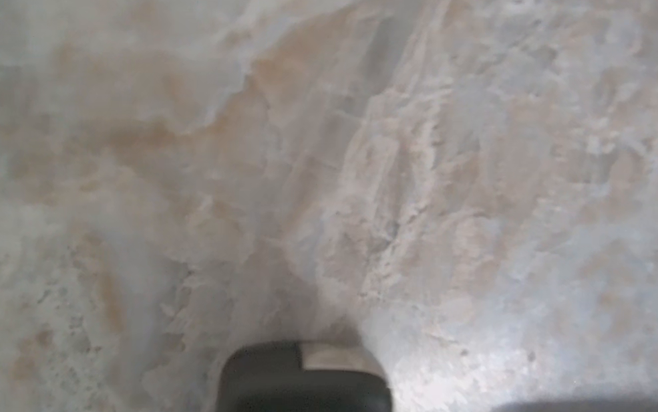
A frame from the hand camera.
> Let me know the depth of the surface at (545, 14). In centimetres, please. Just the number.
8.3
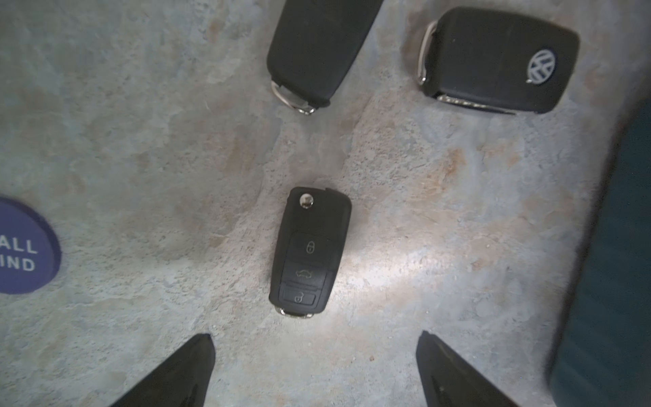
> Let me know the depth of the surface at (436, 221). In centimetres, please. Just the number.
12.7
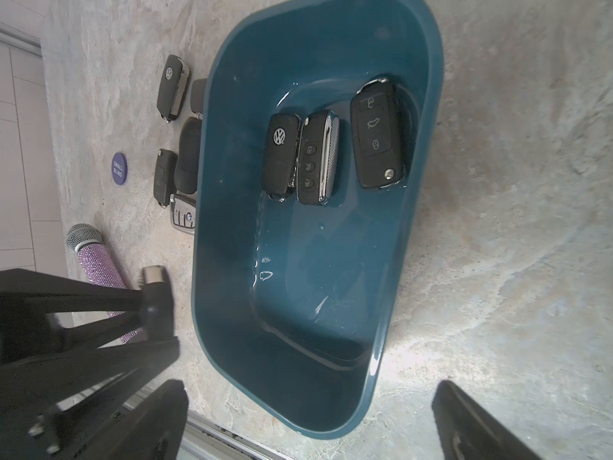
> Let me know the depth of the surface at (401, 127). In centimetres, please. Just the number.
17.3
